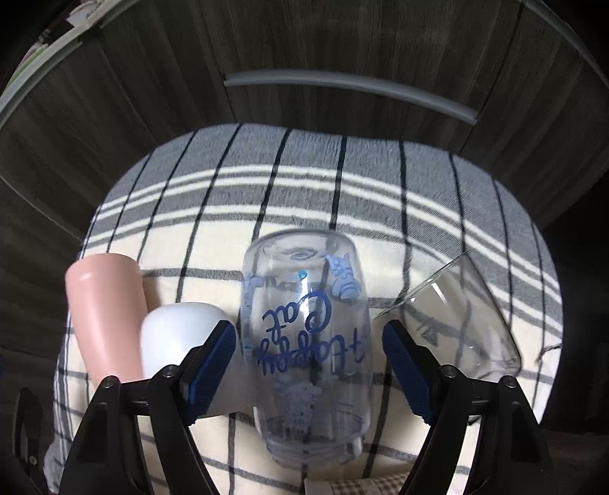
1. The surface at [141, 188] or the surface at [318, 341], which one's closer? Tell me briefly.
It looks like the surface at [318, 341] is nearer.
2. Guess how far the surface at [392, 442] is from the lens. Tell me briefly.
Maybe 12.5 centimetres.
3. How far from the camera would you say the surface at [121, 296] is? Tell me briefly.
It's 12.2 centimetres away.
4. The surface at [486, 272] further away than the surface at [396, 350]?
Yes
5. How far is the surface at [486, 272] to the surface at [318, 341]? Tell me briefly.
That's roughly 17.1 centimetres.
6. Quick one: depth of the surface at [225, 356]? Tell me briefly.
Approximately 10.0 centimetres.
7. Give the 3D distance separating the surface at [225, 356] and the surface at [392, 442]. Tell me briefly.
Best guess: 13.6 centimetres.
